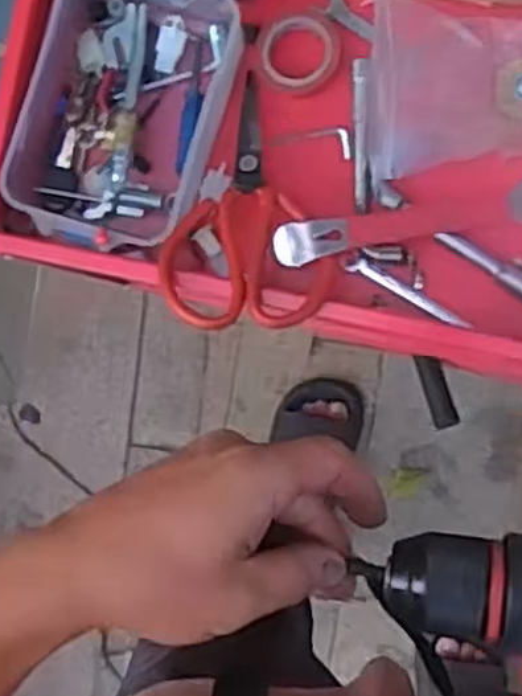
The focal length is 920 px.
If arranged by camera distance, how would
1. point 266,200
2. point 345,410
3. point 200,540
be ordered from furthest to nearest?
point 345,410 > point 266,200 > point 200,540

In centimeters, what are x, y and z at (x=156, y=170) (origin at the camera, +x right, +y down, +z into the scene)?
(-7.3, -12.4, 64.5)

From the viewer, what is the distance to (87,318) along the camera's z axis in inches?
51.38

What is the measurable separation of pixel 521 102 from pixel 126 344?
2.621 feet

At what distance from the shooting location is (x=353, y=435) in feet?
4.108

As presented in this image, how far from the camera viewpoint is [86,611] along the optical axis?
0.324m

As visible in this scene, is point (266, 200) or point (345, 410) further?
point (345, 410)

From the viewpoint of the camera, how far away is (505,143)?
2.030 ft

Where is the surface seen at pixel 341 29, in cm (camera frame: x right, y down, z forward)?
(5.3, -21.3, 63.3)

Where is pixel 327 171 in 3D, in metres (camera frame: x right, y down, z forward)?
(0.044, -0.119, 0.631)

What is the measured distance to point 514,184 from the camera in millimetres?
621

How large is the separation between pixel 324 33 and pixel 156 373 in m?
0.746

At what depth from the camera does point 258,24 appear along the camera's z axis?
63.5 centimetres

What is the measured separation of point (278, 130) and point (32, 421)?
799 millimetres

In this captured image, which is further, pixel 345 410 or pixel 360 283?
pixel 345 410

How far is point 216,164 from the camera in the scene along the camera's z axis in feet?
2.106

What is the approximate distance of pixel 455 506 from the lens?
1260 millimetres

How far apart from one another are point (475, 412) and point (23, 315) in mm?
639

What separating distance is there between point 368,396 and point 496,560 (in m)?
0.897

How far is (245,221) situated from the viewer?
1.955ft

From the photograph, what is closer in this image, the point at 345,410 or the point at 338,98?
the point at 338,98

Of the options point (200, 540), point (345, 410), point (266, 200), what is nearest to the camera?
point (200, 540)

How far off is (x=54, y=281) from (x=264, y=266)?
763 mm
